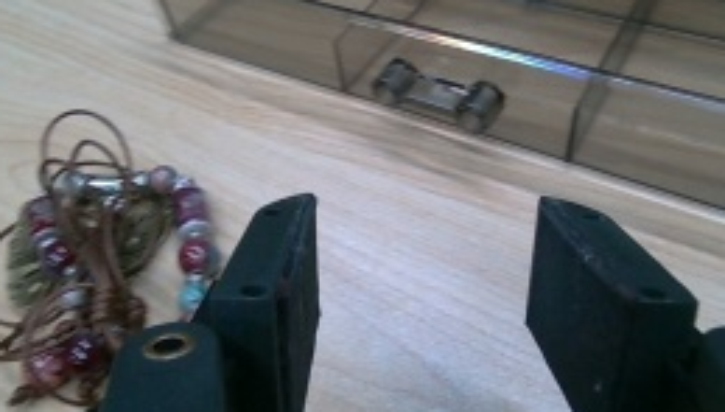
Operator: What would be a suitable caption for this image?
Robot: An open gripper waits between a tangle of beads and a transparent organiser.
Operator: What is the distance between the camera and the point at (491, 234)? Use a full sentence.
Robot: The point at (491, 234) has a depth from the camera of 14.9 cm.
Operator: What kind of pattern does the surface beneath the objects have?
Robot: It has a pale, streaky wood-grain pattern.
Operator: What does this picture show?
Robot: Two dark gripper jaws are open over a pale wood-look surface, with a beaded, corded piece of jewellery on the left and a clear divided container at the top.
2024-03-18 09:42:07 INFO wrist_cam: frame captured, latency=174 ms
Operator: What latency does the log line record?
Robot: 174 ms
Operator: Which object has the greater depth, the point at (438, 93) or the point at (37, 357)? Use a full sentence.
Robot: Of the point at (438, 93) and the point at (37, 357), the one with the larger depth is the point at (438, 93).
